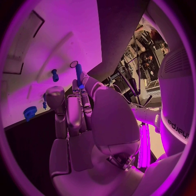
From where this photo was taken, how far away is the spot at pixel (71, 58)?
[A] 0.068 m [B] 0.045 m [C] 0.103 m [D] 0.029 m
[C] 0.103 m
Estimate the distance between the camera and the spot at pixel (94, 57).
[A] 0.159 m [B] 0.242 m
[A] 0.159 m
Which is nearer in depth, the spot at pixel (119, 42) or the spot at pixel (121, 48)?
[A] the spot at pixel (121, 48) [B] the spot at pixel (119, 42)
[B] the spot at pixel (119, 42)
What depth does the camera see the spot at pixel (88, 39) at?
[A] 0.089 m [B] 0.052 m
[A] 0.089 m
